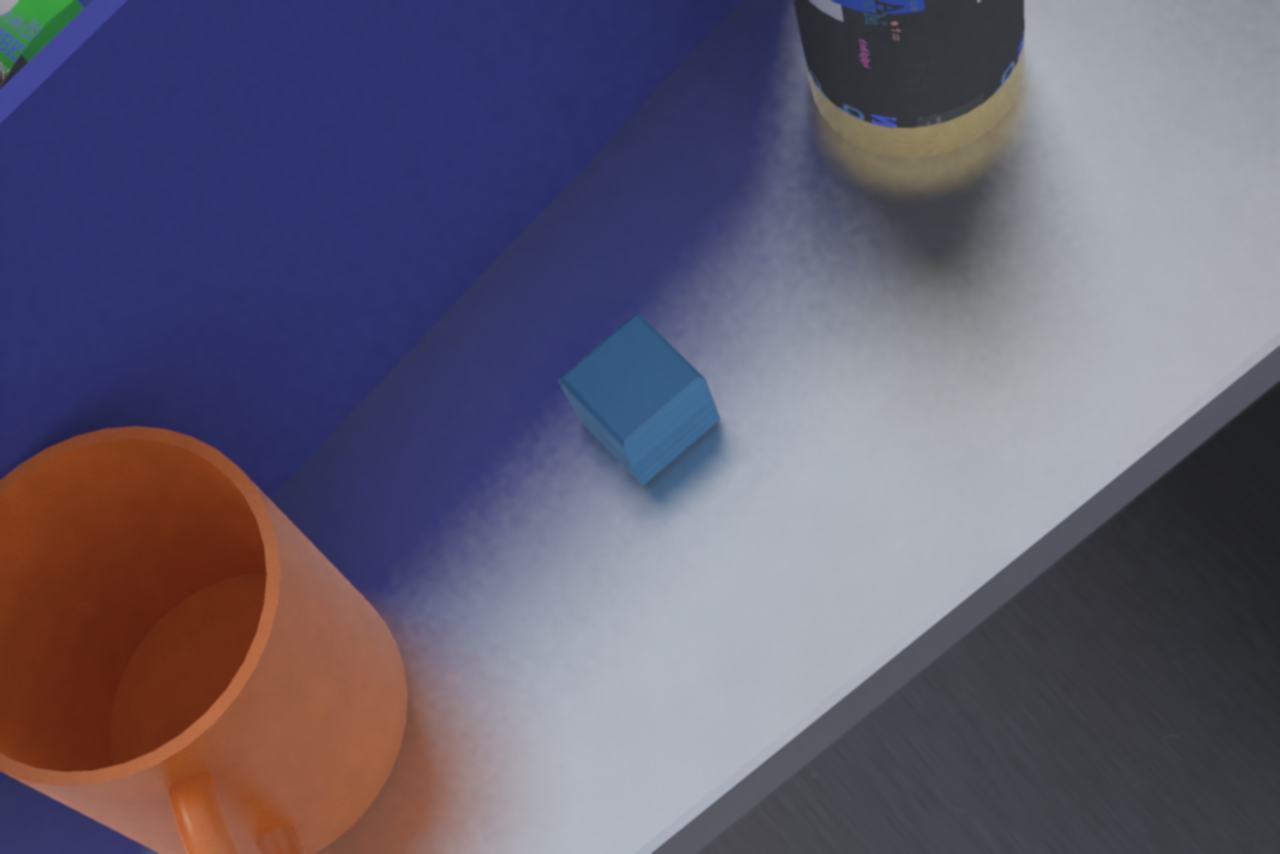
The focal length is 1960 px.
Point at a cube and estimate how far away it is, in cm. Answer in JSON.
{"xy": [640, 398], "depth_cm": 48.9}
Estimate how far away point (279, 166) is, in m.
0.451
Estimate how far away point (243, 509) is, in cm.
46.7
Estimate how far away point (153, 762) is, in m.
0.404
